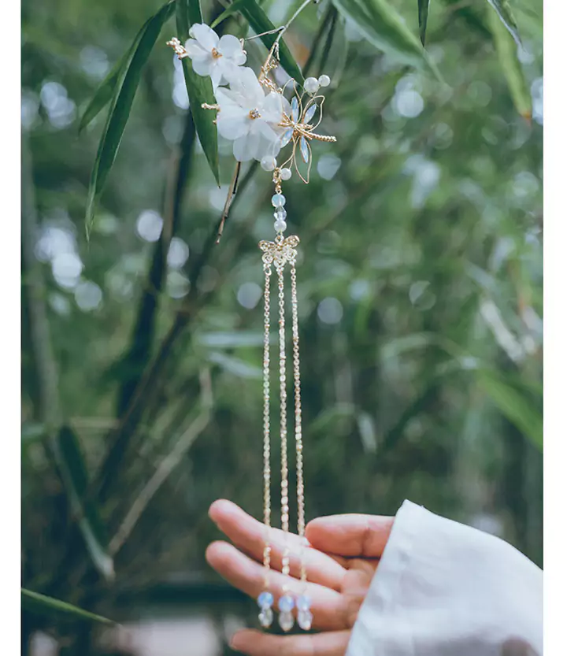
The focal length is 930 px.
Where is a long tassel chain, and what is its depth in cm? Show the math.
Position in the image: (280, 258)
Edge pixels: (280, 195), (287, 630)
Apparent size = sqrt((287 - 280)**2 + (630 - 195)**2) = 435 px
Real size ~ 22.8 cm
Depth = focal length * real size / apparent size = 930 * 22.8 / 435 = 48.7 cm
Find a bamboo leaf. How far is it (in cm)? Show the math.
Position in the image: (80, 499)
Edge pixels: (61, 427), (109, 580)
Apparent size = sqrt((109 - 61)**2 + (580 - 427)**2) = 160 px
Real size ~ 10.7 cm
Depth = focal length * real size / apparent size = 930 * 10.7 / 160 = 62.2 cm
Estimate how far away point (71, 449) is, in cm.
61.8
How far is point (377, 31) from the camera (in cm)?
49.7
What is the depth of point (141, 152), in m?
0.817
